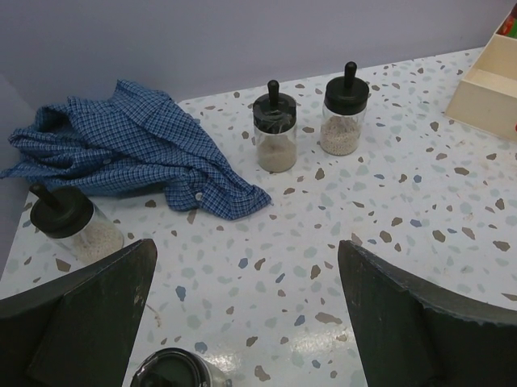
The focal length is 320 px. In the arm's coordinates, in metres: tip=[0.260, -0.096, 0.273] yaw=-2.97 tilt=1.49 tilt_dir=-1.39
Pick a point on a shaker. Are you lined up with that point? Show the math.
Shaker: pixel (273, 108)
Spot straight below the gripper: (275, 354)
Error right in the image ~ 0.011 m
Error up in the image ~ 0.287 m
Image right, in the arm's axes = (cos(yaw), sin(yaw)) = (cos(-2.97), sin(-2.97)) = (-0.985, -0.171)
Image up, in the arm's axes = (-sin(yaw), cos(yaw)) = (0.171, -0.985)
Move = error right * image right + error up * image up = 0.011 * (-0.985, -0.171) + 0.287 * (0.171, -0.985) = (0.038, -0.285) m
Target = tip + move = (0.260, -0.096) + (0.038, -0.285) = (0.298, -0.381) m
Distance to move = sqrt(0.038**2 + (-0.285)**2) = 0.288 m
Lined up (within 0.02 m)? 0.288 >= 0.02, so no
